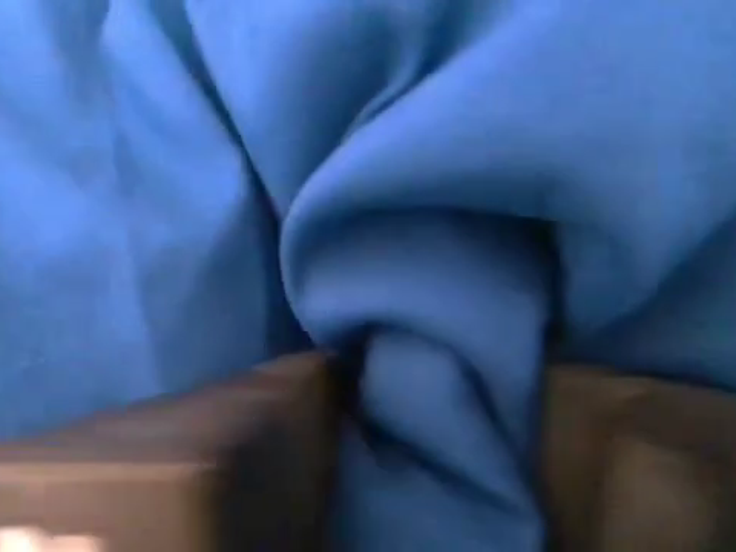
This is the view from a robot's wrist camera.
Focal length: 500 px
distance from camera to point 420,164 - 8.3 centimetres
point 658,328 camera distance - 9.1 centimetres
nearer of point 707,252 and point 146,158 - point 707,252
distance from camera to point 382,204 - 8.9 centimetres
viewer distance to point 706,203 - 7.9 centimetres
